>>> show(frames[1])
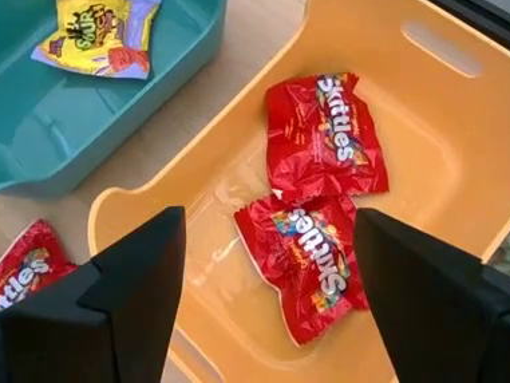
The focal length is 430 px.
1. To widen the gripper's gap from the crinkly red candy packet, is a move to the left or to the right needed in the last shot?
Right
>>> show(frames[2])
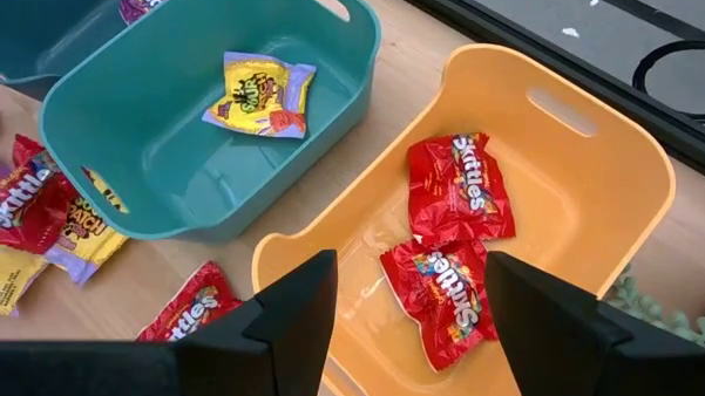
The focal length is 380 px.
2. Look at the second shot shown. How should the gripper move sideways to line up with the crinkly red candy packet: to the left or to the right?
Left
